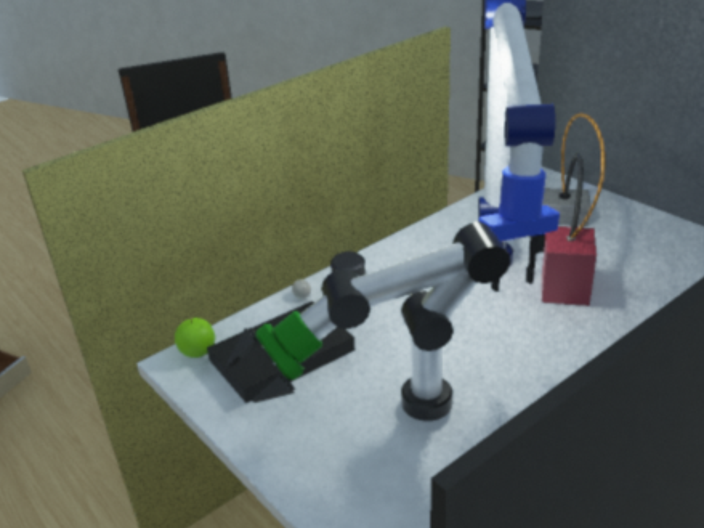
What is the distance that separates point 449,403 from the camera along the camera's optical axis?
1239mm

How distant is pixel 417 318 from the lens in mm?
1141

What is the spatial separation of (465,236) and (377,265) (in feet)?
1.720

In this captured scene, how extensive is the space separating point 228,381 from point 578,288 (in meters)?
0.672

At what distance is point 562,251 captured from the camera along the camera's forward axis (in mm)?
1423

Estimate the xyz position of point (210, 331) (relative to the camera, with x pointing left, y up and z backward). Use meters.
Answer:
(0.257, -0.124, -1.386)

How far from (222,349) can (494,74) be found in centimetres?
70.2

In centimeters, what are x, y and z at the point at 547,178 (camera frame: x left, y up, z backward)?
(-48.3, 20.9, -191.3)

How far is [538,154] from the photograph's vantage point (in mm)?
1149

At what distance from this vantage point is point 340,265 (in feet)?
4.644

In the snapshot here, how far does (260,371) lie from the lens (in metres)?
1.312

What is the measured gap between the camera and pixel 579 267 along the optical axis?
1.428 meters

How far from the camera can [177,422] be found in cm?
196.3

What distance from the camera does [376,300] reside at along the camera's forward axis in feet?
3.760

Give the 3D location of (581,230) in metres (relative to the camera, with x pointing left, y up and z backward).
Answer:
(-0.438, 0.063, -1.480)

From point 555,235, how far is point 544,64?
564mm
